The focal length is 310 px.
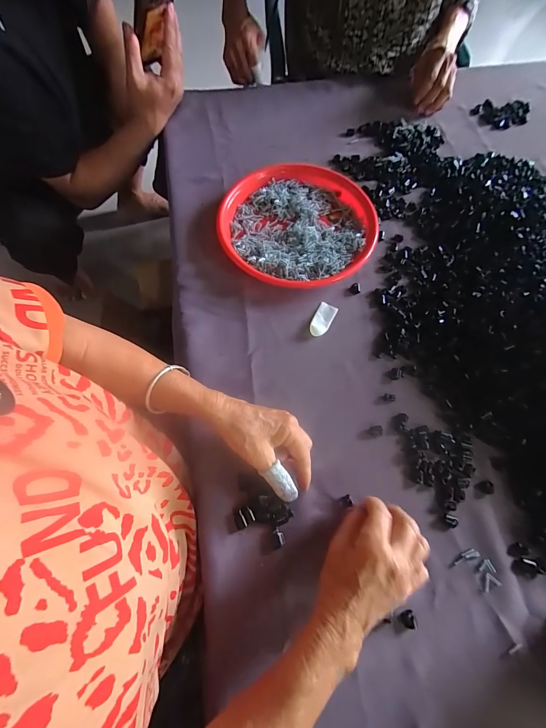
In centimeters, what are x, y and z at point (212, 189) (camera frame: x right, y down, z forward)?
(-10.4, -29.9, 55.9)

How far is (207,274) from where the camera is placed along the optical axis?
47.1cm

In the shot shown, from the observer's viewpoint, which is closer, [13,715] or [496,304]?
[13,715]

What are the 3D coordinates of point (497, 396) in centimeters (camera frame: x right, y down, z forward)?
(27.8, 4.1, 38.3)

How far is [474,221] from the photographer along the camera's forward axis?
1.582 ft

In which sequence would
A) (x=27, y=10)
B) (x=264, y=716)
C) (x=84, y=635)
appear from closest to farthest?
(x=84, y=635) < (x=264, y=716) < (x=27, y=10)

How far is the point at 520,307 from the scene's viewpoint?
38.4 cm

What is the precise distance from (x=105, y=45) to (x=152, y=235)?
19.07 inches

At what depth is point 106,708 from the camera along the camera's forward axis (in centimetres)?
16.2

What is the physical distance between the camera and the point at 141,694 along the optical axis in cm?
18.9

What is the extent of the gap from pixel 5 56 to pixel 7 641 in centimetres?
74.8

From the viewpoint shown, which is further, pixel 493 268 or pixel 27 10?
pixel 27 10

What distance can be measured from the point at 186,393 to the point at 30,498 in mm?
156

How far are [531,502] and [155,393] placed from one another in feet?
1.420

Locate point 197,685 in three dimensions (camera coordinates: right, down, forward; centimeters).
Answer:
(-8.7, 37.5, 34.4)

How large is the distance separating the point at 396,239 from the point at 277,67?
71.9cm

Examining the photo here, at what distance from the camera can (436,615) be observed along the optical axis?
310mm

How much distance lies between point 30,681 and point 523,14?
9.102ft

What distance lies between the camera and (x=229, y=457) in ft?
1.187

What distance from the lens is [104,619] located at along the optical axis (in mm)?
178

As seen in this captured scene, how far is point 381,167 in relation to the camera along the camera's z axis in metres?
0.550

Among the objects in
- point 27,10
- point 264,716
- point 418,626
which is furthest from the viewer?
point 27,10

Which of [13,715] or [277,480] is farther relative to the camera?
[277,480]
